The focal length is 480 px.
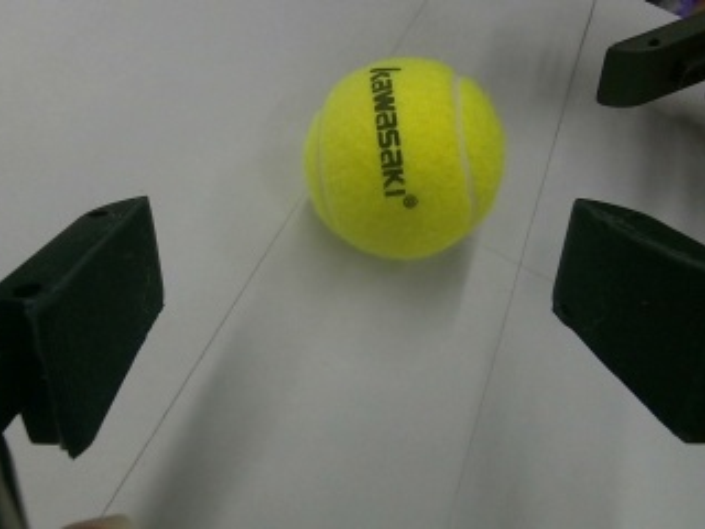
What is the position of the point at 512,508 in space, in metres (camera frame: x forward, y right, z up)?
(0.154, 0.051, -0.078)

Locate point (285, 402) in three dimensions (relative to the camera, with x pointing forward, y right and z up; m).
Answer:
(0.150, -0.021, -0.044)

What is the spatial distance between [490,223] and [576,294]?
0.129 m

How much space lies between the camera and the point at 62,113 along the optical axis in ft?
0.583

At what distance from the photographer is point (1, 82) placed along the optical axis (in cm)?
17.7

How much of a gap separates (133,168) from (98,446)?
0.099 meters

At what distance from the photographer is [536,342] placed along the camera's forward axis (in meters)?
0.187

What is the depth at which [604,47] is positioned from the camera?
305mm

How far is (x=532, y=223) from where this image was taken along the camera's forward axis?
8.50 inches

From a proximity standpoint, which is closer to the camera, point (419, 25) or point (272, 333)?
point (272, 333)

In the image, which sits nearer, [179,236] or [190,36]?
[179,236]

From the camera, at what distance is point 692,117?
0.956ft

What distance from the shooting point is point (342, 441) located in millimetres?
150

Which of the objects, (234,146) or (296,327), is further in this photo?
(234,146)

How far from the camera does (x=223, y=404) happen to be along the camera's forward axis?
0.476 ft

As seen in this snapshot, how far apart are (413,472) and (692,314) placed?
10.8 cm

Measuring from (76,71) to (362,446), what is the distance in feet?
0.601

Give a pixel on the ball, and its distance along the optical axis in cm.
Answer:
(404, 157), 13.5 cm
